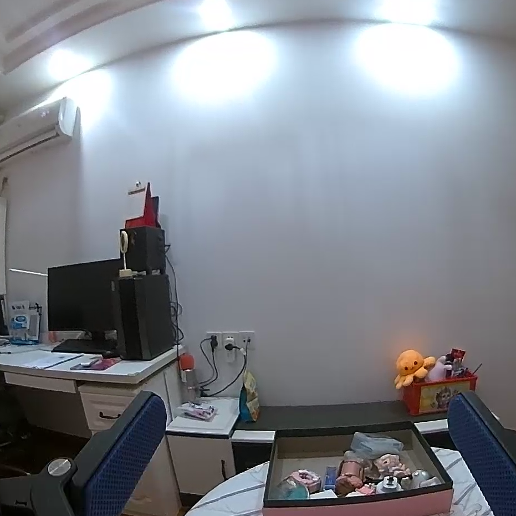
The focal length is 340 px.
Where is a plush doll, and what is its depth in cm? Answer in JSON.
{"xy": [411, 366], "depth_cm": 143.1}
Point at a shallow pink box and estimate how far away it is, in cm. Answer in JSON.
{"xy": [312, 449], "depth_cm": 61.4}
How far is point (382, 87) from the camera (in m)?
1.533
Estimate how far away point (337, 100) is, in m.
1.544
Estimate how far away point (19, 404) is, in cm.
134.9
